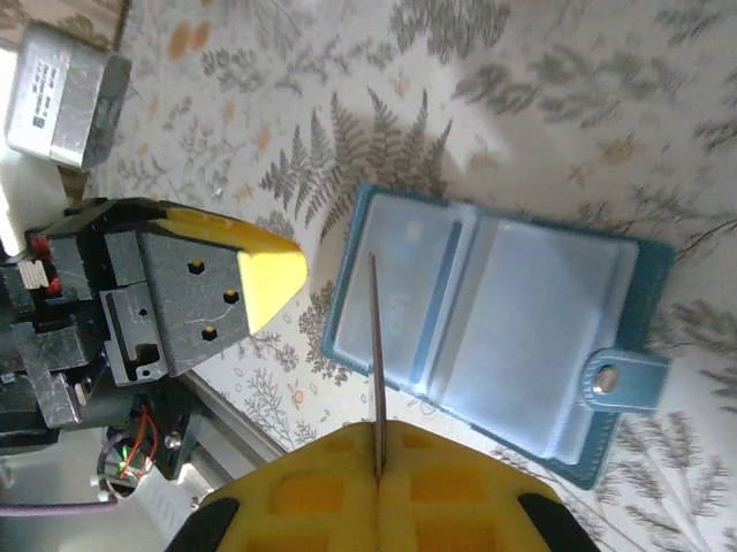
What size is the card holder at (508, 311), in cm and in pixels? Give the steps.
Physical size ~ 16.8 cm
Edges: (335, 295), (664, 376)
Size in the image = sqrt((664 - 335)**2 + (376 - 295)**2) = 339 px
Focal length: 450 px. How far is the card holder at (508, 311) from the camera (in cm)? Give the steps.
Distance = focal length * physical size / size in the image = 450 * 16.8 / 339 = 22.3 cm
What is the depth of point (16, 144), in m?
0.144
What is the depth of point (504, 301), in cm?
20.4
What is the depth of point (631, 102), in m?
0.189
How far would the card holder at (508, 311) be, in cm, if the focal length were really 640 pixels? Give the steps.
Distance = focal length * physical size / size in the image = 640 * 16.8 / 339 = 31.7 cm
